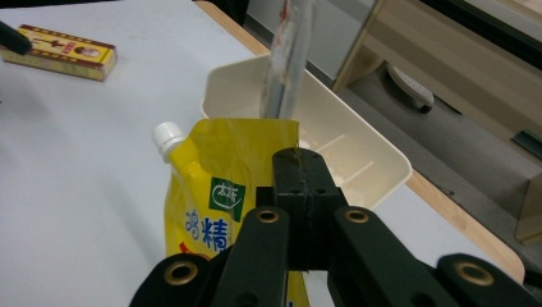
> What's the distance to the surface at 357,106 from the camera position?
159.1 centimetres.
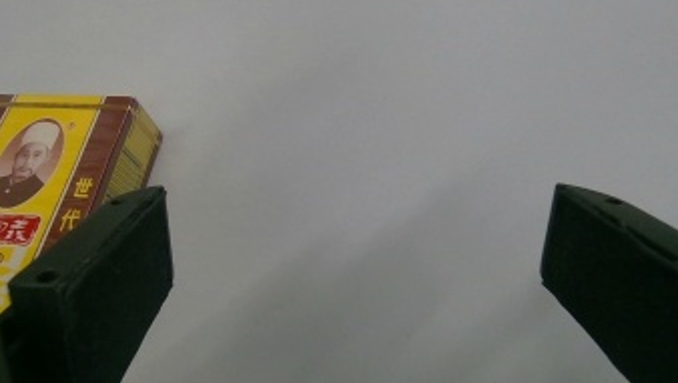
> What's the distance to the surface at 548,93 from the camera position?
15.8 centimetres.
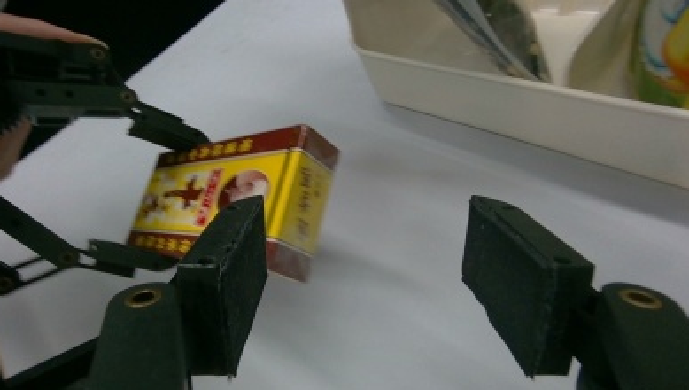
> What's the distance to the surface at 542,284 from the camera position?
7.1 centimetres.
